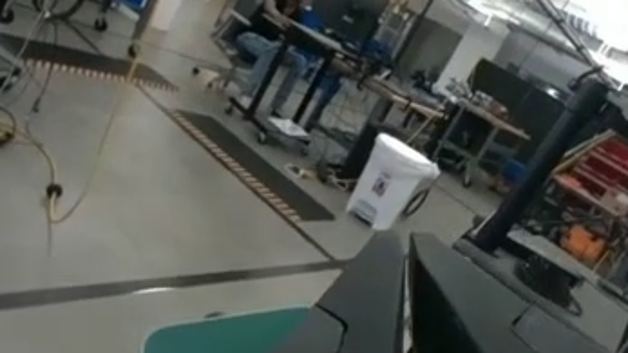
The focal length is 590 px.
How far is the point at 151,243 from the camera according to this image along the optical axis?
2.628 m

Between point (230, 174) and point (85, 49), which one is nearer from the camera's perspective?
point (230, 174)

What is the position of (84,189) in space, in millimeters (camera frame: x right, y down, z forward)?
(-1056, 56, 2781)

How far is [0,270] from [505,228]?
1687mm

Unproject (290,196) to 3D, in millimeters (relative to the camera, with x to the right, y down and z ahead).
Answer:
(-150, 130, 3946)

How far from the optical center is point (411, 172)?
4.007 metres

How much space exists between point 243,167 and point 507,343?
3.997m

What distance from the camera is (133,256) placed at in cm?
248.2

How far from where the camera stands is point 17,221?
231.4cm

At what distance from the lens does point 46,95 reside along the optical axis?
3.539 meters

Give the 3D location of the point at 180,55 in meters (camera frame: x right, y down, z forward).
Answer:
(-1.310, -1.199, 5.830)

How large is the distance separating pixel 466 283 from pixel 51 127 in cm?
342.5

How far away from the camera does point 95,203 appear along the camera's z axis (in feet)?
8.899

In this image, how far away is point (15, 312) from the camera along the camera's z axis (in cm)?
189.6

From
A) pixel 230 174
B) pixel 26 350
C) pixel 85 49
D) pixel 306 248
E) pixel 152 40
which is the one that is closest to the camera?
pixel 26 350

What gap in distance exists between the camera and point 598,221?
184.24 inches

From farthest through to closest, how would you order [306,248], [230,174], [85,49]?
[85,49] > [230,174] > [306,248]

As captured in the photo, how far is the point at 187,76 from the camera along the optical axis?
5369mm

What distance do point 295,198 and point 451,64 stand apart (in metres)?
2.266

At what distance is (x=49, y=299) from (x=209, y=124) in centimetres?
262.0

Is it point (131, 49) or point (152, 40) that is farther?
point (152, 40)

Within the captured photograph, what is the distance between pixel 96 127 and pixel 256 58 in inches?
76.67

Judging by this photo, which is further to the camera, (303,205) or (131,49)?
(131,49)
